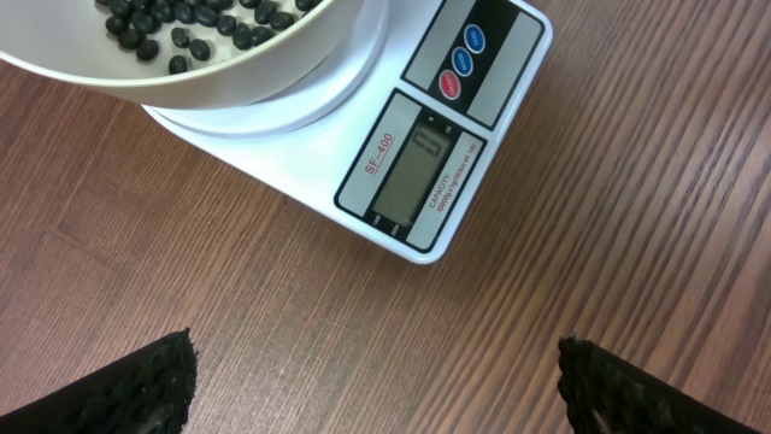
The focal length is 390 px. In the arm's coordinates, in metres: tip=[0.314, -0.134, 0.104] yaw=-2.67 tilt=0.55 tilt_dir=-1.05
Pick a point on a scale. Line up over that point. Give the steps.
Scale: pixel (374, 140)
Spot straight below the gripper: (390, 301)
Offset right in the image ≈ -0.009 m
Offset up in the image ≈ 0.082 m
Image right, in the arm's axes = (cos(yaw), sin(yaw)) = (cos(-2.67), sin(-2.67)) = (-0.891, -0.454)
Image up, in the arm's axes = (-sin(yaw), cos(yaw)) = (0.454, -0.891)
Move = offset right × image right + offset up × image up = -0.009 × (-0.891, -0.454) + 0.082 × (0.454, -0.891) = (0.045, -0.069) m
Goal = tip + move = (0.314, -0.134) + (0.045, -0.069) = (0.359, -0.203) m
Length of the move = √(0.045² + (-0.069)²) = 0.082 m
Lined up already (within 0.02 m)? 0.082 ≥ 0.02, so no
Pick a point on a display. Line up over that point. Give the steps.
Display: pixel (400, 199)
Spot straight below the gripper: (390, 301)
Offset right in the image ≈ 0.005 m
Offset up in the image ≈ 0.052 m
Image right, in the arm's axes = (cos(yaw), sin(yaw)) = (cos(-2.67), sin(-2.67)) = (-0.891, -0.454)
Image up, in the arm's axes = (-sin(yaw), cos(yaw)) = (0.454, -0.891)
Move = offset right × image right + offset up × image up = 0.005 × (-0.891, -0.454) + 0.052 × (0.454, -0.891) = (0.019, -0.049) m
Goal = tip + move = (0.314, -0.134) + (0.019, -0.049) = (0.333, -0.183) m
Length of the move = √(0.019² + (-0.049)²) = 0.053 m
Lined up already (within 0.02 m)? 0.053 ≥ 0.02, so no
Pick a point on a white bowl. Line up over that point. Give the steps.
White bowl: pixel (57, 42)
Spot straight below the gripper: (390, 301)
Offset right in the image ≈ -0.128 m
Offset up in the image ≈ 0.104 m
Image right, in the arm's axes = (cos(yaw), sin(yaw)) = (cos(-2.67), sin(-2.67)) = (-0.891, -0.454)
Image up, in the arm's axes = (-sin(yaw), cos(yaw)) = (0.454, -0.891)
Move = offset right × image right + offset up × image up = -0.128 × (-0.891, -0.454) + 0.104 × (0.454, -0.891) = (0.161, -0.035) m
Goal = tip + move = (0.314, -0.134) + (0.161, -0.035) = (0.475, -0.169) m
Length of the move = √(0.161² + (-0.035)²) = 0.165 m
Lined up already (within 0.02 m)? 0.165 ≥ 0.02, so no
